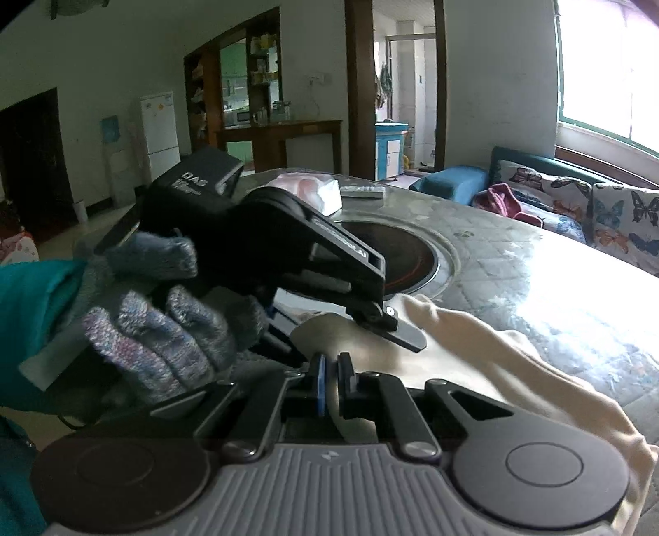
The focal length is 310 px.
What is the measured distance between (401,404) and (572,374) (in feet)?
0.80

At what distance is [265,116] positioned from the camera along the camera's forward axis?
2.35 m

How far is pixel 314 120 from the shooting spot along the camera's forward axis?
240.4cm

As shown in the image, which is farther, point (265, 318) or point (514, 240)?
point (514, 240)

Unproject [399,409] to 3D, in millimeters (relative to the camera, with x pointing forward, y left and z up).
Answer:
(70, -17, -31)

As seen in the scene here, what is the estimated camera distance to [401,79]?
3.40m

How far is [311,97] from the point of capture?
2.32m

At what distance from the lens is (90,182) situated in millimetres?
2937

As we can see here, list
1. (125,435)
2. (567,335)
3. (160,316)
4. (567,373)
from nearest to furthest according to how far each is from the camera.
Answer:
(125,435) → (160,316) → (567,373) → (567,335)

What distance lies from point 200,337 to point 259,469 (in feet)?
0.32

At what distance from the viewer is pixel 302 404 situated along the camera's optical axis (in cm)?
8.6

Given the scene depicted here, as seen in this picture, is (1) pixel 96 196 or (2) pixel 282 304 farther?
(1) pixel 96 196

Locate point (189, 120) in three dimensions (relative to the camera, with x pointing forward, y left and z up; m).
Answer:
(3.646, 2.073, 2.412)

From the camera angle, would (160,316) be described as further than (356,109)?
No

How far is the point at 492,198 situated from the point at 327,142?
1.61 meters

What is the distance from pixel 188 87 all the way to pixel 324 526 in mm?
4872

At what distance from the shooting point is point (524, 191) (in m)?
1.40

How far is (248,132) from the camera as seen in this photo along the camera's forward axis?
232.9cm

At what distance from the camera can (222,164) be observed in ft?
0.53

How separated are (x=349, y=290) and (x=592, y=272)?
17.28 inches

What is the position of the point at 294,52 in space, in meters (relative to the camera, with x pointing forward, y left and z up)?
(2.183, 0.336, 2.137)

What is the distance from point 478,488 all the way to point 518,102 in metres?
2.09

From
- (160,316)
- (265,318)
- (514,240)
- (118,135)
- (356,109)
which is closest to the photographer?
(160,316)
